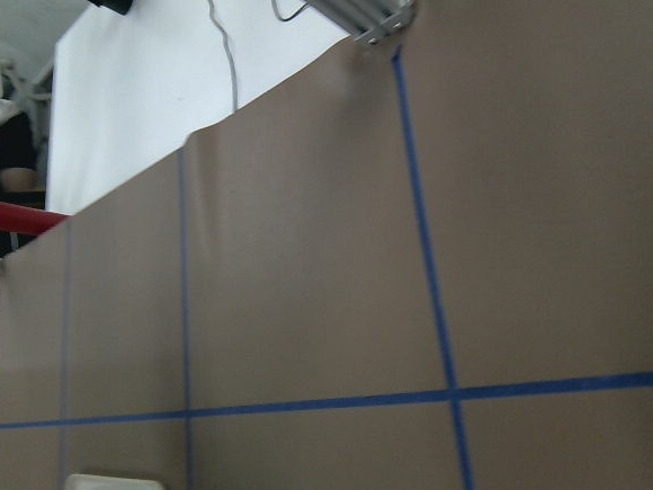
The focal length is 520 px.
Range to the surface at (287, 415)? 22.7 inches.
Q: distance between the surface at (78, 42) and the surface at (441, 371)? 57.1 inches.
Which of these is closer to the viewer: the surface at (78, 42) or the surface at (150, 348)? The surface at (150, 348).
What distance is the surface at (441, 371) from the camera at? 18.2 inches.
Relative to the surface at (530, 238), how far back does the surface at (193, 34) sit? 24.4 inches.
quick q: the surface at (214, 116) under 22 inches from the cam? No.
